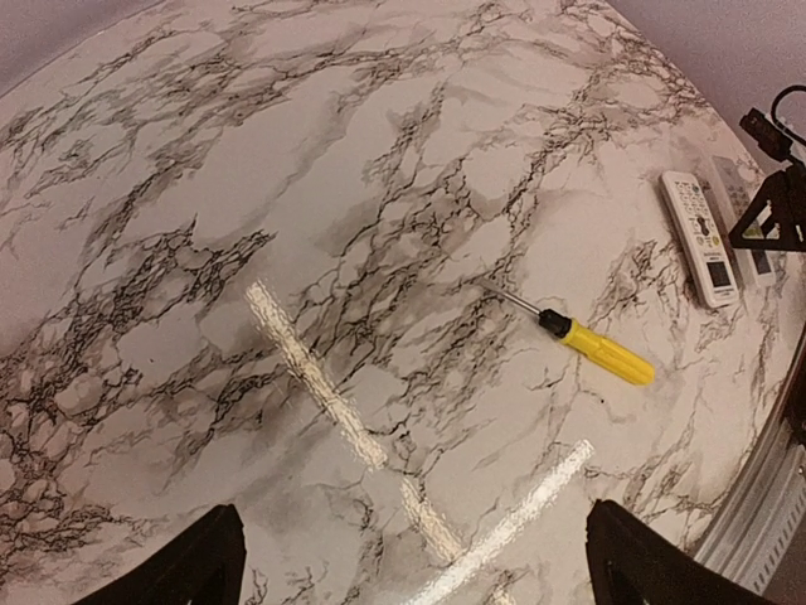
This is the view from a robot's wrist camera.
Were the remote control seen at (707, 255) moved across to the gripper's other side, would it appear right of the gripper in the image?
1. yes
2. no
2
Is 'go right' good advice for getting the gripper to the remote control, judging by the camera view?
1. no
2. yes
2
